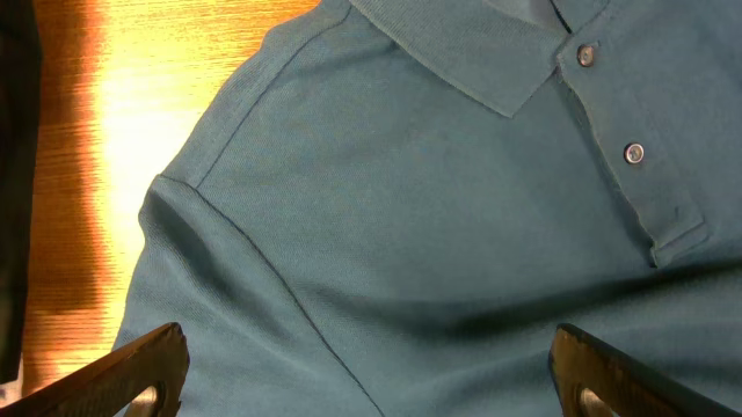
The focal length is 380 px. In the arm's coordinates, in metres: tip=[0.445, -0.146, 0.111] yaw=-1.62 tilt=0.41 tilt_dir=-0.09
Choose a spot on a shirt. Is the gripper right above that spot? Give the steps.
Shirt: at (402, 212)
Spot straight below the gripper: (365, 263)
Offset right in the picture ≈ 0.019 m
Offset up in the picture ≈ 0.028 m
Picture right, in the arm's axes = (cos(yaw), sin(yaw)) = (cos(-1.62), sin(-1.62)) = (-0.049, -0.999)
Picture up, in the arm's axes = (-sin(yaw), cos(yaw)) = (0.999, -0.049)
Move = offset right × picture right + offset up × picture up = 0.019 × (-0.049, -0.999) + 0.028 × (0.999, -0.049) = (0.027, -0.020) m
Goal = tip + move = (0.445, -0.146) + (0.027, -0.020) = (0.472, -0.166) m
Distance to move = √(0.027² + (-0.020)²) = 0.034 m
Lined up (within 0.02 m)? 0.034 ≥ 0.02, so no
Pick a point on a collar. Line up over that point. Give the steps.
Collar: at (485, 42)
Spot straight below the gripper: (365, 263)
Offset right in the picture ≈ 0.057 m
Offset up in the picture ≈ 0.112 m
Picture right, in the arm's axes = (cos(yaw), sin(yaw)) = (cos(-1.62), sin(-1.62)) = (-0.049, -0.999)
Picture up, in the arm's axes = (-sin(yaw), cos(yaw)) = (0.999, -0.049)
Move = offset right × picture right + offset up × picture up = 0.057 × (-0.049, -0.999) + 0.112 × (0.999, -0.049) = (0.109, -0.062) m
Goal = tip + move = (0.445, -0.146) + (0.109, -0.062) = (0.554, -0.208) m
Distance to move = √(0.109² + (-0.062)²) = 0.125 m
Lined up already (within 0.02 m)? 0.125 ≥ 0.02, so no
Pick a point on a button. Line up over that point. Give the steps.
Button: at (634, 150)
Spot straight below the gripper: (365, 263)
Offset right in the picture ≈ 0.131 m
Offset up in the picture ≈ 0.061 m
Picture right, in the arm's axes = (cos(yaw), sin(yaw)) = (cos(-1.62), sin(-1.62)) = (-0.049, -0.999)
Picture up, in the arm's axes = (-sin(yaw), cos(yaw)) = (0.999, -0.049)
Move = offset right × picture right + offset up × picture up = 0.131 × (-0.049, -0.999) + 0.061 × (0.999, -0.049) = (0.055, -0.134) m
Goal = tip + move = (0.445, -0.146) + (0.055, -0.134) = (0.500, -0.280) m
Distance to move = √(0.055² + (-0.134)²) = 0.145 m
Lined up already (within 0.02 m)? 0.145 ≥ 0.02, so no
